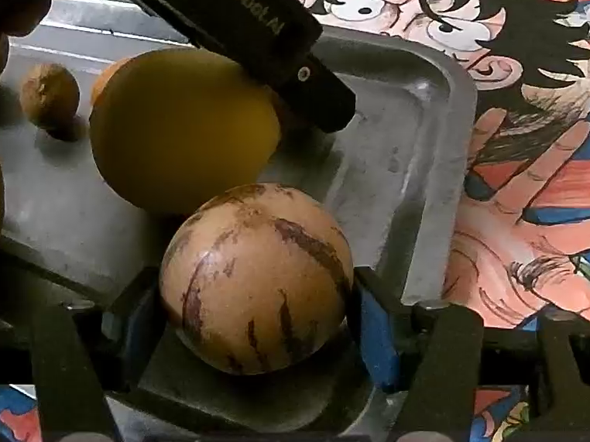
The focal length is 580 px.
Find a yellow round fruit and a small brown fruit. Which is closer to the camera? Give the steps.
Yellow round fruit: at (183, 129), depth ≈ 17.6 cm
Small brown fruit: at (49, 94), depth ≈ 23.4 cm
Compare the depths: 17.6 < 23.4
Answer: yellow round fruit
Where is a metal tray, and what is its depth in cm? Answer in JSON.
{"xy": [389, 175], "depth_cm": 21.3}
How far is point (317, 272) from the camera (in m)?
0.121
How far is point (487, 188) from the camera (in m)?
0.204
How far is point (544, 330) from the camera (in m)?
0.081
